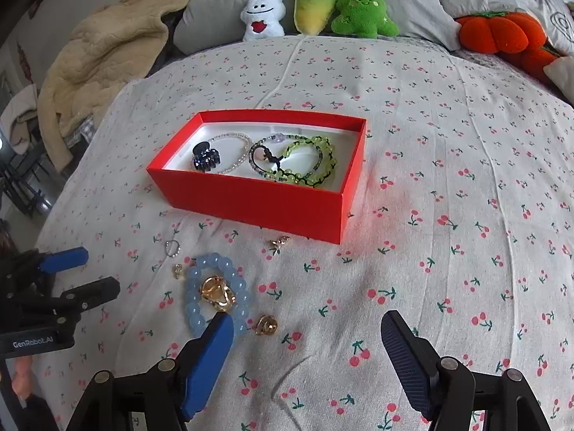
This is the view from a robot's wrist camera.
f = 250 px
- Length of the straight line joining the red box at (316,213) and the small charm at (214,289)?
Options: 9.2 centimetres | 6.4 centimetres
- 9.2 centimetres
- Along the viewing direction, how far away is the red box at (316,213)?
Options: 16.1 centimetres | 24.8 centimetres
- 16.1 centimetres
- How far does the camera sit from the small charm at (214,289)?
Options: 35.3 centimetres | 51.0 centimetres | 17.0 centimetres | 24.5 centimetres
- 17.0 centimetres
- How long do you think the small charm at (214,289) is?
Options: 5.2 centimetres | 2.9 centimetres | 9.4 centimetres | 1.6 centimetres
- 2.9 centimetres
